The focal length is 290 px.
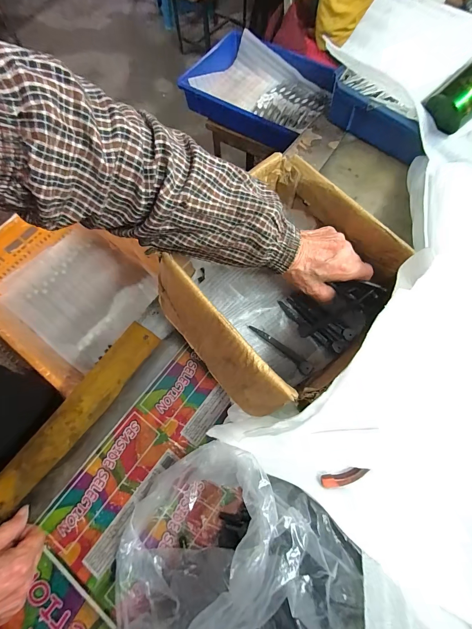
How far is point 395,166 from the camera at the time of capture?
55.4 cm

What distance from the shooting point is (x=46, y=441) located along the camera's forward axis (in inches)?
15.32

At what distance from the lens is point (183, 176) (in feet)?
0.831

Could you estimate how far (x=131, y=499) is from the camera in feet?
1.186

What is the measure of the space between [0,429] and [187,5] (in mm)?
2535

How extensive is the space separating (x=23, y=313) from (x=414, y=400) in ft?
2.953

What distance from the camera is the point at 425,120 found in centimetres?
46.5

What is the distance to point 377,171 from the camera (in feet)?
1.802

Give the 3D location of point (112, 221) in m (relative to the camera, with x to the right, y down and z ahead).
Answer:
(-0.113, -0.086, 0.263)

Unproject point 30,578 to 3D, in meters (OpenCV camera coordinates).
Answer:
(-0.215, 0.276, 0.300)

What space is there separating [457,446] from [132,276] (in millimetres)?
782

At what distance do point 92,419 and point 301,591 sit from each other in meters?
0.309

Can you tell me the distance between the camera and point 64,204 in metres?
0.225

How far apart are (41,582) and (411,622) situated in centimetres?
39.8

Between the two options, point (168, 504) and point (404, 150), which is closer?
point (168, 504)

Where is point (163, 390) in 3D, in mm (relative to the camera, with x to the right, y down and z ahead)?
(-103, 108, 406)

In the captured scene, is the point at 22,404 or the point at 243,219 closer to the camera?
the point at 243,219

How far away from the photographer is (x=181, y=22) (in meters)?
1.933

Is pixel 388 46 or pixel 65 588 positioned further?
pixel 388 46

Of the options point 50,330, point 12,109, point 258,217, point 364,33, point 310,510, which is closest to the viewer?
point 12,109

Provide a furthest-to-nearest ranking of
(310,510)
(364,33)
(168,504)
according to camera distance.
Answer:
(364,33)
(168,504)
(310,510)

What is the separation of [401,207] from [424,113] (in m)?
0.142

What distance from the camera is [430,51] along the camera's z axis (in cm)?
54.6
